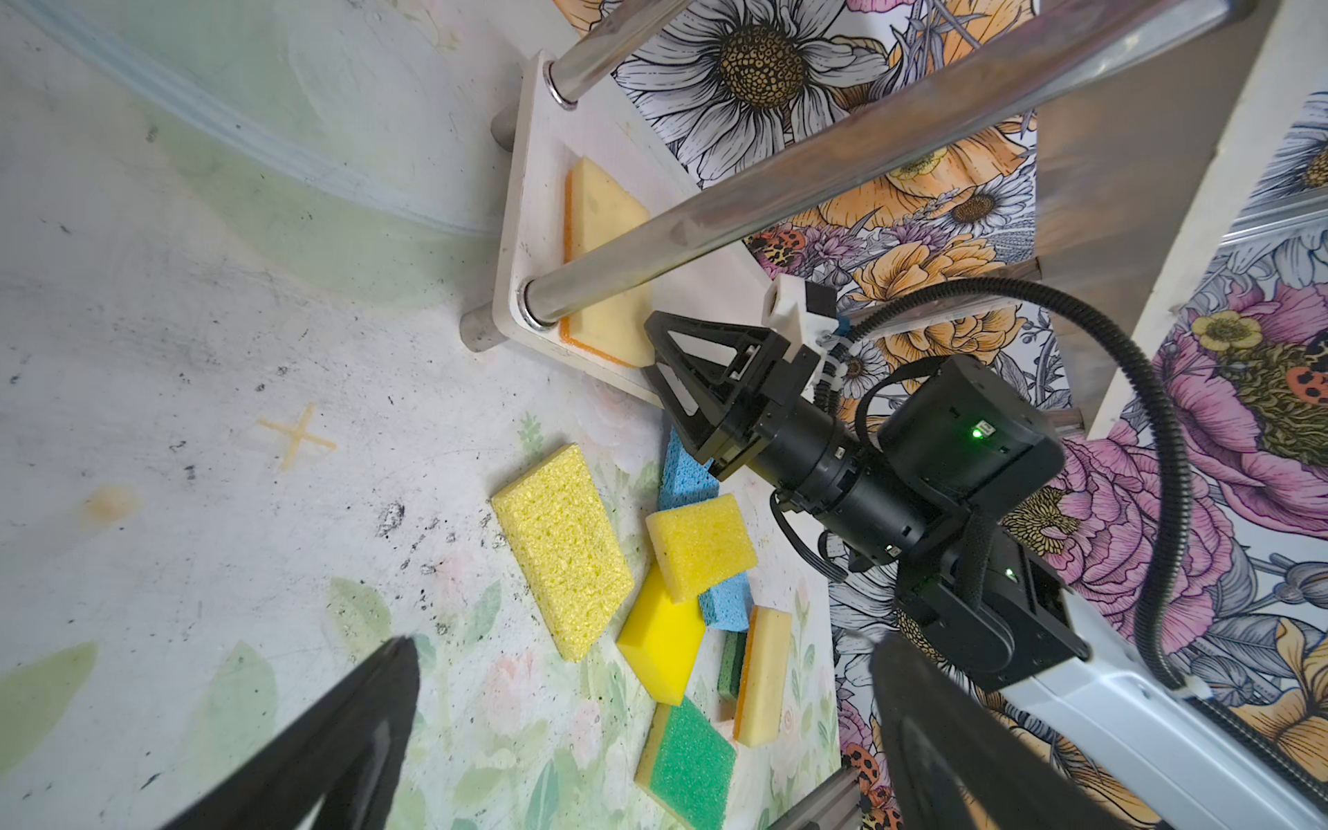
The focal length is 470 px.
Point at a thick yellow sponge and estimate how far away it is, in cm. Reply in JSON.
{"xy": [550, 508], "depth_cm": 31.8}
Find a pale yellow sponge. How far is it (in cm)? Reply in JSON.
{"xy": [606, 326], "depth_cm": 28.4}
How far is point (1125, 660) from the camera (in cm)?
25.9
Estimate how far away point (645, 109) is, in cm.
57.4
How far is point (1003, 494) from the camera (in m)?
0.246
